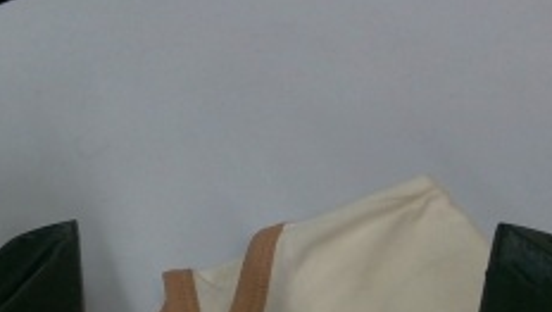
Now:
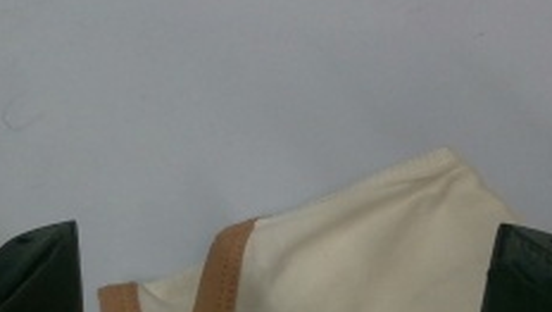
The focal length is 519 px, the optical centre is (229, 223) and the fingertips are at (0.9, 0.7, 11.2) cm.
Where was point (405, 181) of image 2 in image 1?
[396, 198]
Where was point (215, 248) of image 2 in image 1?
[253, 244]
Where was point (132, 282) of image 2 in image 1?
[189, 268]
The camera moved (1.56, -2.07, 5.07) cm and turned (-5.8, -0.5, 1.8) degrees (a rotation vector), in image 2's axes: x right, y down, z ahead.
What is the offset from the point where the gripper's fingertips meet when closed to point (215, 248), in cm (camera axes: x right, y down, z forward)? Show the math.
Match in image 1: (253, 244)
Lens distortion: small
Corrected for the turn = (253, 244) rotated by (5.8, 0.5, -1.8) degrees = (257, 191)
Shift in y = 191 - 248 = -57 px
Pixels from centre = 191 - 223 = -32 px
Depth = (focal length * move down - pixels from centre * move ahead) / shift = (519 * (-2.07) - (-32) * 5.07) / (-57) = (-1074.33 - (-162.24)) / (-57) = -912.09 / (-57) = 16.0 cm
Right of the camera = (x - centre x) * depth / focal length = (215 - 229) * 16.0 / 519 = -0.4 cm
Down from the camera = (y - centre y) * depth / focal length = (248 - 223) * 16.0 / 519 = 0.8 cm
Offset = (right, down, depth) - fingertips = (-0.4, 0.8, 16.0) - (0.9, 0.7, 11.2) = (-1.3, 0.1, 4.8) cm
Between the fingers? no
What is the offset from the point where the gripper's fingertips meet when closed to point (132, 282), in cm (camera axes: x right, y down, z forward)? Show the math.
Match in image 1: (189, 268)
Lens distortion: small
Corrected for the turn = (189, 268) rotated by (5.8, 0.5, -1.8) degrees = (194, 217)
Shift in y = 217 - 282 = -65 px
Pixels from centre = 217 - 223 = -6 px
Depth = (focal length * move down - pixels from centre * move ahead) / shift = (519 * (-2.07) - (-6) * 5.07) / (-65) = (-1074.33 - (-30.42)) / (-65) = -1043.91 / (-65) = 16.1 cm
Right of the camera = (x - centre x) * depth / focal length = (132 - 229) * 16.1 / 519 = -3.0 cm
Down from the camera = (y - centre y) * depth / focal length = (282 - 223) * 16.1 / 519 = 1.8 cm
Offset = (right, down, depth) - fingertips = (-3.0, 1.8, 16.1) - (0.9, 0.7, 11.2) = (-3.9, 1.1, 4.9) cm
Between the fingers? no
